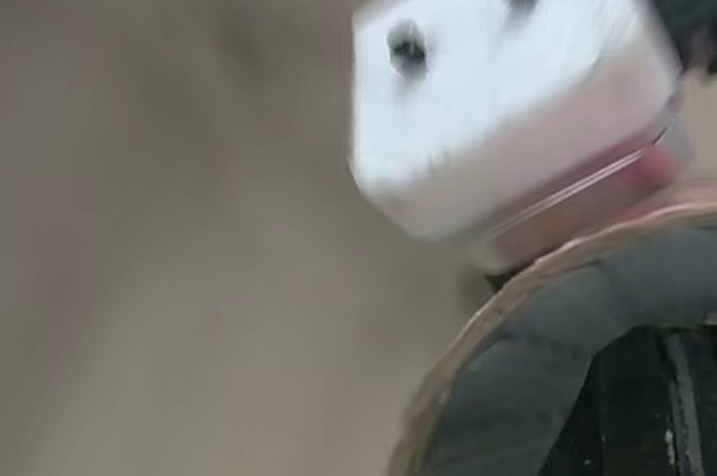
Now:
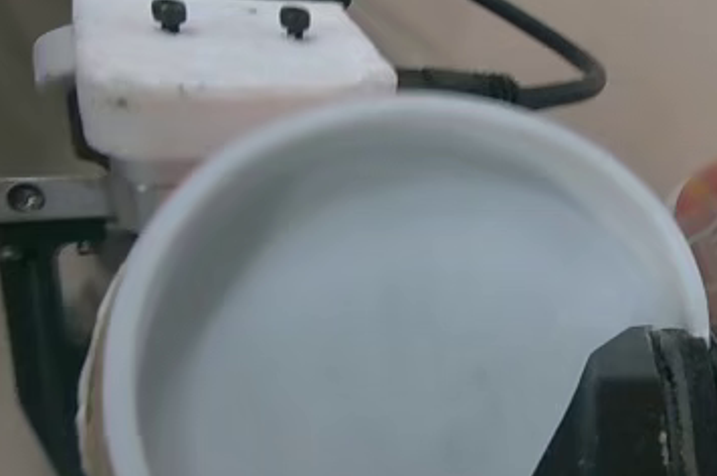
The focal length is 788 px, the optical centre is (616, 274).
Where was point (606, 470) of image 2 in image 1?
on the gripper
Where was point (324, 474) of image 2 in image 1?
out of view
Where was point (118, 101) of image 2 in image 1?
moved
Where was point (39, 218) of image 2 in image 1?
moved
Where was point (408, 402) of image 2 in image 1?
out of view
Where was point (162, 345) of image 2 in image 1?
moved
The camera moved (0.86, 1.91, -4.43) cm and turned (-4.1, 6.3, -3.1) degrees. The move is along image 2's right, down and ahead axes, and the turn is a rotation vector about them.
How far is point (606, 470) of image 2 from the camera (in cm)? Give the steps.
Same point in image 1: it moves with the camera, so can't triangulate
Estimated depth: about 6.4 cm
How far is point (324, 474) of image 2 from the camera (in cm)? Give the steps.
Same point in image 1: out of view, so can't triangulate
Estimated depth: about 9.2 cm
